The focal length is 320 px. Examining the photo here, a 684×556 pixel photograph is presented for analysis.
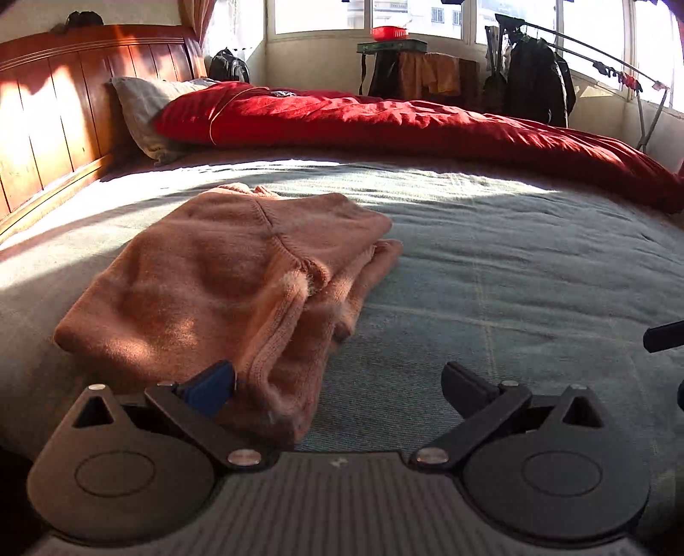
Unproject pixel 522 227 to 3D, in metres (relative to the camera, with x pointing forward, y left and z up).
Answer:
(0.418, -0.281, 0.092)

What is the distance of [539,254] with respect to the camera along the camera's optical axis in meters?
0.353

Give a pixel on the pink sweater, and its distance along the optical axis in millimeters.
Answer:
(222,273), 235 millimeters

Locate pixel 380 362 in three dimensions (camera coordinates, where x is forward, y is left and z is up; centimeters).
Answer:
(22.2, -3.0, -5.3)

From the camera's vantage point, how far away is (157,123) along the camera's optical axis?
79.3 centimetres

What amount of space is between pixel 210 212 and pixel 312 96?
79.9 cm

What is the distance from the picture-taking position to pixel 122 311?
0.693 ft

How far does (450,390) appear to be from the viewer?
0.430 feet

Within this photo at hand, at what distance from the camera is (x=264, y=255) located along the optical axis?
242 mm

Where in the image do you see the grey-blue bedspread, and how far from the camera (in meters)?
(513, 265), 0.330 meters

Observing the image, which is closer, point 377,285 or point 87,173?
point 377,285

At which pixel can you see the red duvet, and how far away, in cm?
(385, 119), 70.1 cm

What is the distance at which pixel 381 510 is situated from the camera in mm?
44

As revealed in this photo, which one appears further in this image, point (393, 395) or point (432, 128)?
point (432, 128)

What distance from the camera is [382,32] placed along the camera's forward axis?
1.403 meters

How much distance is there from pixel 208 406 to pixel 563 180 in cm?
93.0

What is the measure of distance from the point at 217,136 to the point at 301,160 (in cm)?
32.2

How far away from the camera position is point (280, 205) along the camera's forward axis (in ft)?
1.044

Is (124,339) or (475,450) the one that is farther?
(124,339)

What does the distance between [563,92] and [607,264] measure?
142.8 cm
